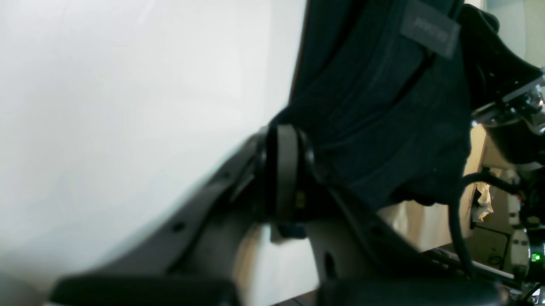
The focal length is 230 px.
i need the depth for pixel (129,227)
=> Depth: 3.6 in.
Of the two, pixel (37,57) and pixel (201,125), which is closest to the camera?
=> Pixel (37,57) is closer to the camera.
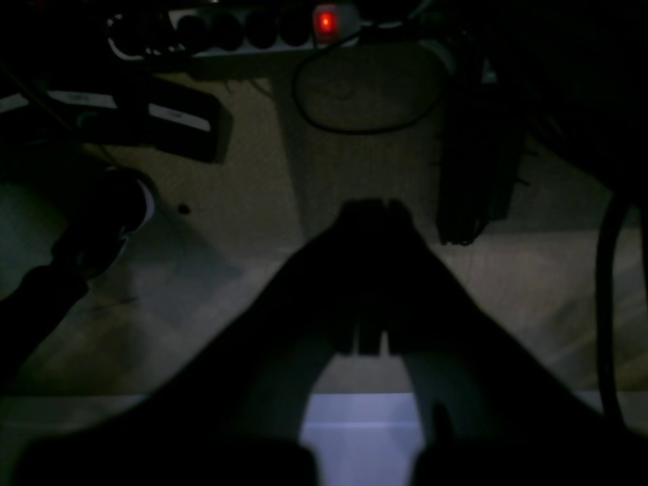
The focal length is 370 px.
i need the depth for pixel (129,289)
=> Depth: 36.8 in.
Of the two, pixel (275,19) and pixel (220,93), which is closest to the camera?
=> Pixel (275,19) is closer to the camera.
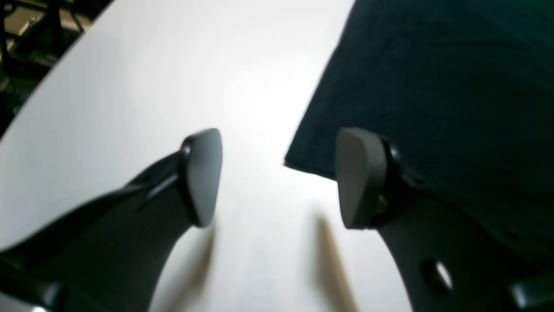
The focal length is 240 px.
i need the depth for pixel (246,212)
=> Depth: 5.9 in.
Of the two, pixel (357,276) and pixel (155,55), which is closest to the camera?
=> Pixel (357,276) is closer to the camera.
